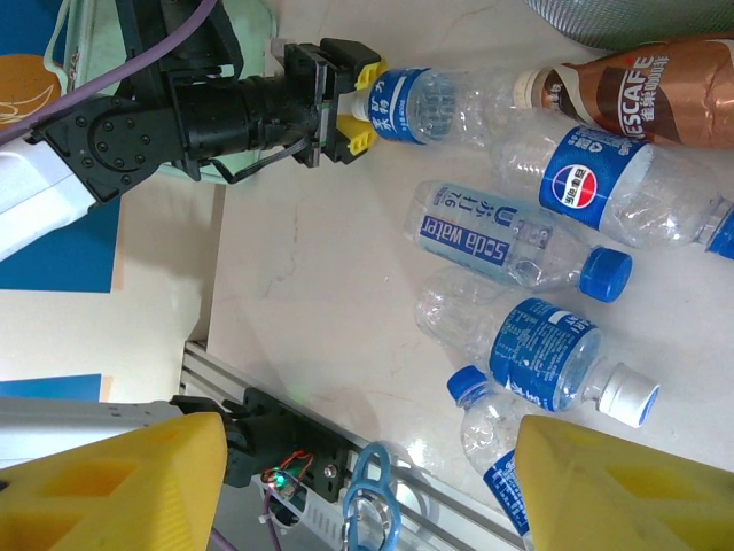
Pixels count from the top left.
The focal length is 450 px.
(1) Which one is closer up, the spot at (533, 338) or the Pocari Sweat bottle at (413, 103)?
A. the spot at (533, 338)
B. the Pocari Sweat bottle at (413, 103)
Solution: A
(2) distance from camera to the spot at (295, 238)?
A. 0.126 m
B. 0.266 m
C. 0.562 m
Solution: C
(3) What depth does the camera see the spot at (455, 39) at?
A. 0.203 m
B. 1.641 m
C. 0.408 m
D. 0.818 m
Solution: C
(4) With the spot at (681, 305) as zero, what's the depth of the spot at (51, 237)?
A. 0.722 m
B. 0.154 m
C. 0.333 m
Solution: C
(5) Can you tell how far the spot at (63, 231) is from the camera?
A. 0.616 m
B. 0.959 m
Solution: A
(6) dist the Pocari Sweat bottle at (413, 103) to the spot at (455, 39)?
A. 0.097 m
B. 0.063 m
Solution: A
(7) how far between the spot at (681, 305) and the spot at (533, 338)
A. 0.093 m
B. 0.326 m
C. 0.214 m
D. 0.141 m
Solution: A
